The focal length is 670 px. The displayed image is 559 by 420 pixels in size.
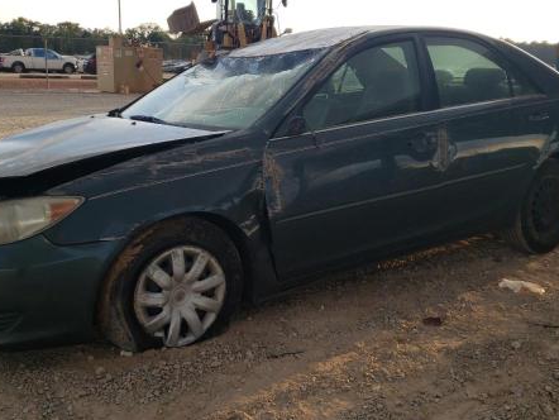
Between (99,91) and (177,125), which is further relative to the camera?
(99,91)

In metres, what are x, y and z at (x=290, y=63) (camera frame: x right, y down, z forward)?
(0.06, -0.85, 3.87)

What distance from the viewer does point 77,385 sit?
2.93m

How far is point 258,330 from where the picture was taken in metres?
3.49

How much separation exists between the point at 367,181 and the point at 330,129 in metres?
0.35

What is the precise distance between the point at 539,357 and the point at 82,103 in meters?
18.3

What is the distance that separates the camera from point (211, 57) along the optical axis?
4684mm

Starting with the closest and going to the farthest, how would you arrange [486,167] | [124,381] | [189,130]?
1. [124,381]
2. [189,130]
3. [486,167]

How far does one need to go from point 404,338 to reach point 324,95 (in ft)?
4.50

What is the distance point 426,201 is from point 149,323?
1804 mm

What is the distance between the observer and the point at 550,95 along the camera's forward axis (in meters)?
4.64

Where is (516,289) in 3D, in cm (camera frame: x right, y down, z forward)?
(146, 49, 411)

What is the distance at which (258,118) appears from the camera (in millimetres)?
3510

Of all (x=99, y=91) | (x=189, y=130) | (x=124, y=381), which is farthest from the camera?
(x=99, y=91)

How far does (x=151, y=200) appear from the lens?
9.93ft

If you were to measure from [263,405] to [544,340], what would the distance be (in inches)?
61.8

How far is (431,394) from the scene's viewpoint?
2.91m

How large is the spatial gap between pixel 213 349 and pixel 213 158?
93cm

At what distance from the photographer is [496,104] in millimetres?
4342

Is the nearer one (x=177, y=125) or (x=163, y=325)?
(x=163, y=325)

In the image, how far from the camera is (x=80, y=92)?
2489 centimetres

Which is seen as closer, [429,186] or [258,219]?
[258,219]

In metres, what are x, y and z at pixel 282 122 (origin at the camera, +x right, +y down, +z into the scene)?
(0.02, -0.46, 3.47)
